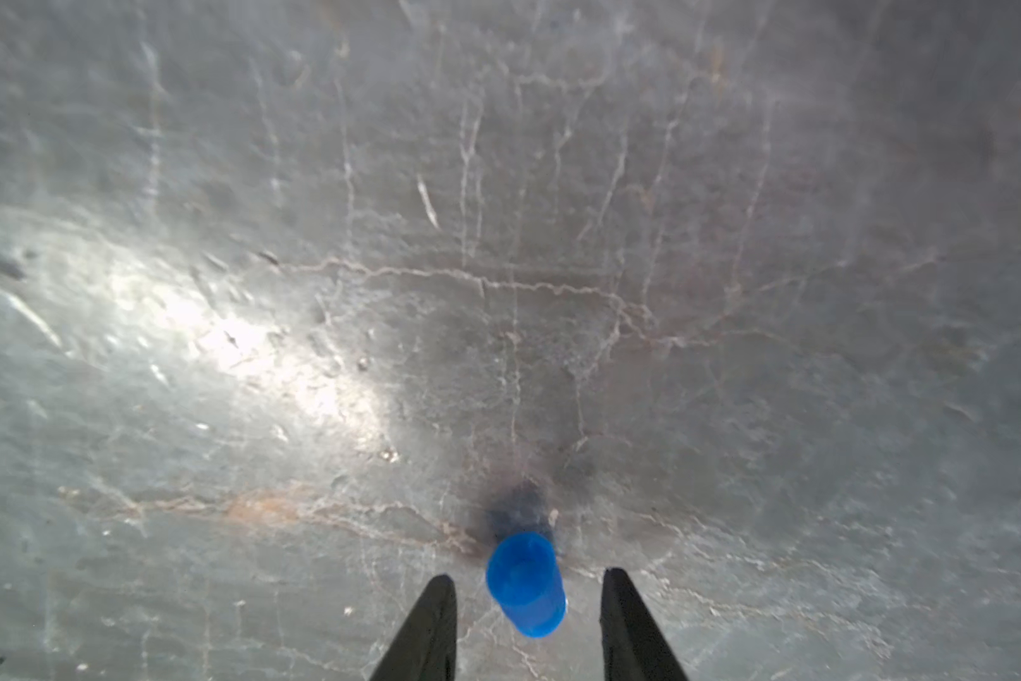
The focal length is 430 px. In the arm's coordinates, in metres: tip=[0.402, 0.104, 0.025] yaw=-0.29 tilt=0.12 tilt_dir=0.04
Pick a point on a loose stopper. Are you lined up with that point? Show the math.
Loose stopper: pixel (526, 594)
Going straight down, the gripper lands at: (525, 608)
Gap right in the image ≈ 0.001 m
Gap up in the image ≈ 0.003 m
Image right, in the arm's axes = (cos(yaw), sin(yaw)) = (cos(-0.29), sin(-0.29)) = (0.958, -0.286)
Image up, in the arm's axes = (-sin(yaw), cos(yaw)) = (0.286, 0.958)
Move = gap right × image right + gap up × image up = 0.001 × (0.958, -0.286) + 0.003 × (0.286, 0.958) = (0.002, 0.003) m
Target = tip + move = (0.402, 0.104) + (0.002, 0.003) = (0.404, 0.107) m
Distance to move = √(0.002² + 0.003²) = 0.004 m
Lined up (within 0.02 m)? 0.004 < 0.02, so yes
